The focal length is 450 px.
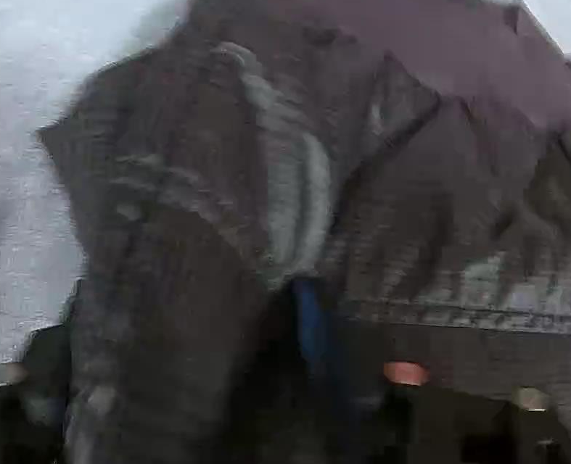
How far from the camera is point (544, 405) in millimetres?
74

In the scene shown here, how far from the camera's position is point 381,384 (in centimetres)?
8.6

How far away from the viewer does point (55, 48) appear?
0.546 feet

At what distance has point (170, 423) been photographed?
9.3cm

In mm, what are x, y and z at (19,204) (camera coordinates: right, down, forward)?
(-96, -8, 140)

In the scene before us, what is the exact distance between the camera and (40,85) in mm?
158

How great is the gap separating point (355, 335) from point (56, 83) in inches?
6.04

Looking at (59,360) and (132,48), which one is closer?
(59,360)

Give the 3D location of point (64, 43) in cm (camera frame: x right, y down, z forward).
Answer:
(-9.8, -8.5, 16.9)

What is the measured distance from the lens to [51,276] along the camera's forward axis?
0.137 metres

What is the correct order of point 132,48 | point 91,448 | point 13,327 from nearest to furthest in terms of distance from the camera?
point 91,448 → point 13,327 → point 132,48

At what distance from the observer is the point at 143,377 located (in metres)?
0.093

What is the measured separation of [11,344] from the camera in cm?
12.4

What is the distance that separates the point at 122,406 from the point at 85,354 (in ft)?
0.048

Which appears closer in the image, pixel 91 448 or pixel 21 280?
pixel 91 448

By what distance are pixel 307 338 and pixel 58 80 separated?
14.6 centimetres

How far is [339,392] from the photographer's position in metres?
0.089

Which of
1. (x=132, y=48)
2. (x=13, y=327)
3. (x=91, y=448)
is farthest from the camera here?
(x=132, y=48)

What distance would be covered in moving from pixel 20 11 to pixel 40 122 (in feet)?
0.227

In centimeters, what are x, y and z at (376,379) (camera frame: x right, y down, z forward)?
(2.0, 3.1, 8.8)

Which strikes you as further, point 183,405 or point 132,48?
point 132,48
